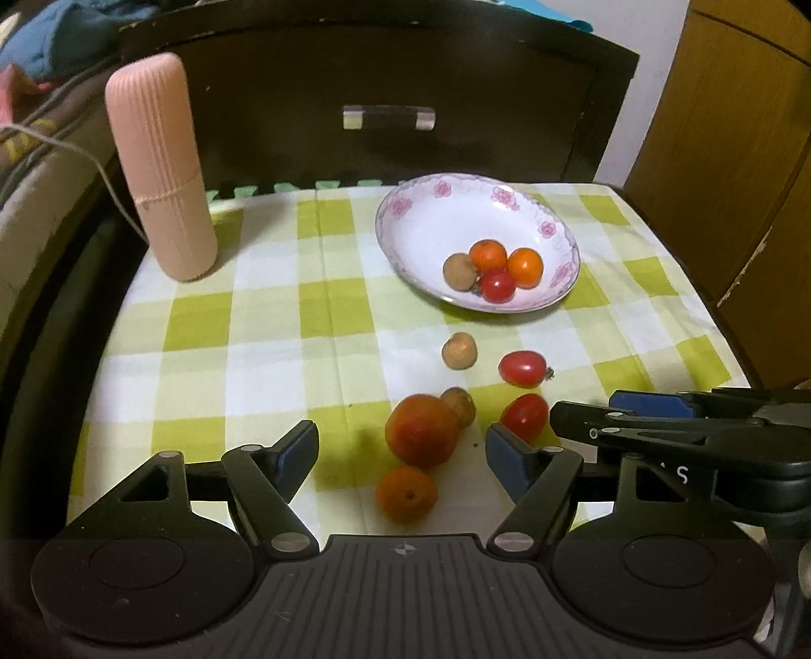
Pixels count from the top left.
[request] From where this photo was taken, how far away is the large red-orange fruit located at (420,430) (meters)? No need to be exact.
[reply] Estimated at 0.20 m.
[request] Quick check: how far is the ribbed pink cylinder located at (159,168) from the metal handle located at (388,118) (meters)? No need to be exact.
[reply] I get 0.22 m.
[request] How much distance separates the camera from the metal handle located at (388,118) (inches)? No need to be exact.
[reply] Roughly 13 in from the viewpoint.
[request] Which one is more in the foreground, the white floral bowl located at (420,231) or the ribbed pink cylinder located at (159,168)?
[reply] The ribbed pink cylinder is closer to the camera.
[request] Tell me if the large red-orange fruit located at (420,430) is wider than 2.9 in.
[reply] no
